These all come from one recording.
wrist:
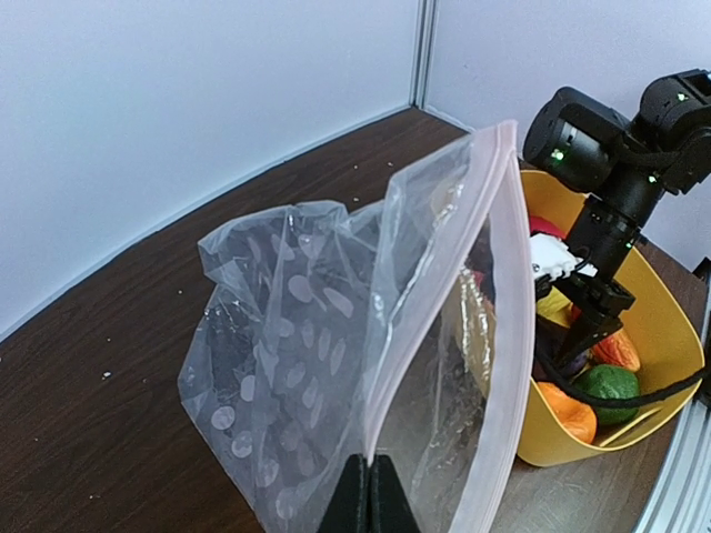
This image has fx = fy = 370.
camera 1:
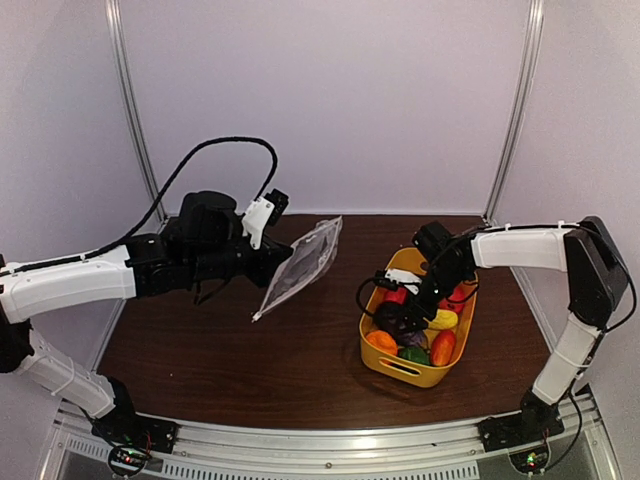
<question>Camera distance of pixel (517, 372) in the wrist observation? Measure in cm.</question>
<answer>Roughly 9.2 cm</answer>
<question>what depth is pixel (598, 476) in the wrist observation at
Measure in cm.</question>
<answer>Roughly 29.4 cm</answer>
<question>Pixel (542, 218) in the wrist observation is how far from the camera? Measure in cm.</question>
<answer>Roughly 44.6 cm</answer>
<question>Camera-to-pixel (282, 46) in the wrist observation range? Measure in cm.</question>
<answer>Roughly 49.8 cm</answer>
